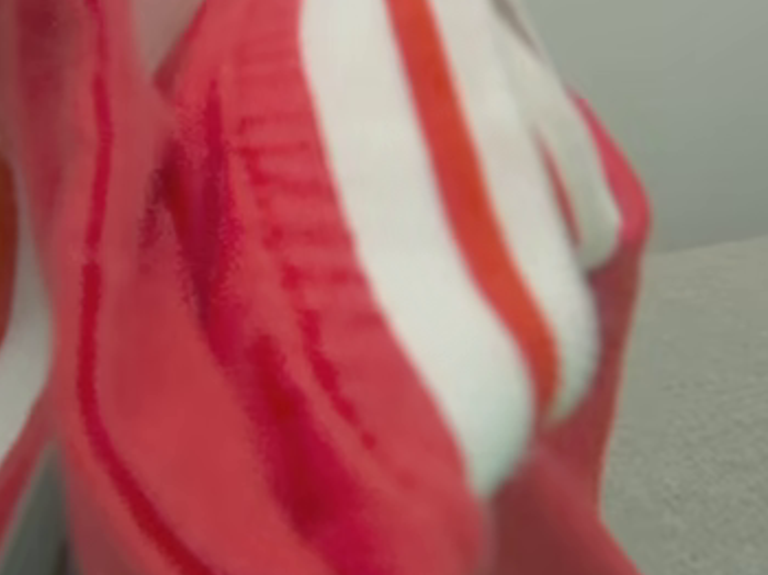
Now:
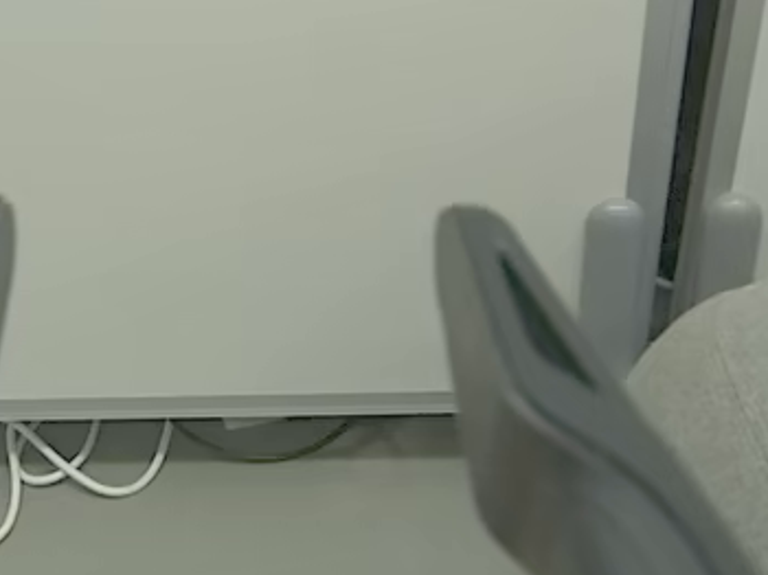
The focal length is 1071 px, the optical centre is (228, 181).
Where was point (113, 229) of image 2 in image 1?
out of view
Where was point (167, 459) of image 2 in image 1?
out of view
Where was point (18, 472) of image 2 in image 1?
out of view
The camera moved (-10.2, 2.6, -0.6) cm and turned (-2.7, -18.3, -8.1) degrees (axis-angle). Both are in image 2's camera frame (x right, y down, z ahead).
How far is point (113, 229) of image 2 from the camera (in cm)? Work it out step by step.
Same point in image 1: out of view, so can't triangulate
Depth by eye ≈ 77.5 cm
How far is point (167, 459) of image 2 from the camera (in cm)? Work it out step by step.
Same point in image 1: out of view, so can't triangulate
Depth by eye ≈ 89.0 cm
